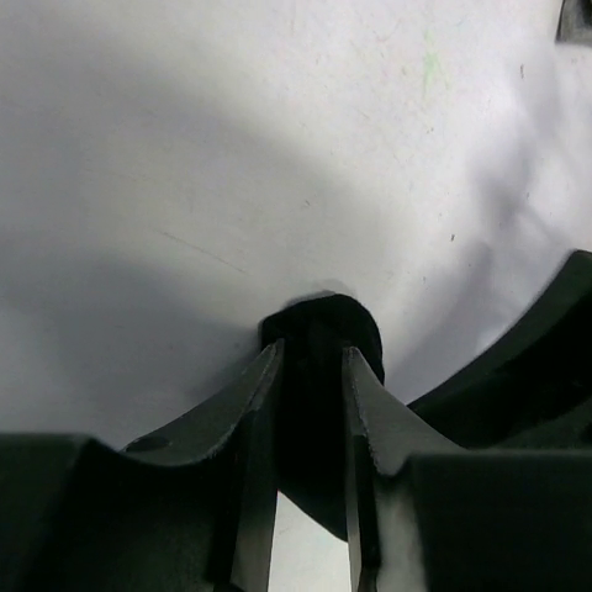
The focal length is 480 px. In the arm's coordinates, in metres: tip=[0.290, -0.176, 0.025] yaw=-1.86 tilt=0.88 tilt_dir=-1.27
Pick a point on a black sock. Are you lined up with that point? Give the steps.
Black sock: at (317, 327)
Where the gripper would land if it went straight down: (300, 348)
Gap right in the image ≈ 0.011 m
Gap up in the image ≈ 0.001 m
Image right, in the arm's axes = (cos(yaw), sin(yaw)) = (cos(-1.86), sin(-1.86)) = (-0.285, -0.958)
Image up, in the arm's axes = (-sin(yaw), cos(yaw)) = (0.958, -0.285)
Move = gap right × image right + gap up × image up = 0.011 × (-0.285, -0.958) + 0.001 × (0.958, -0.285) = (-0.002, -0.011) m
New position = tip + move = (0.290, -0.176) + (-0.002, -0.011) = (0.288, -0.187) m
Distance to move = √((-0.002)² + (-0.011)²) = 0.011 m
Lined up (within 0.02 m)? 0.011 < 0.02, so yes
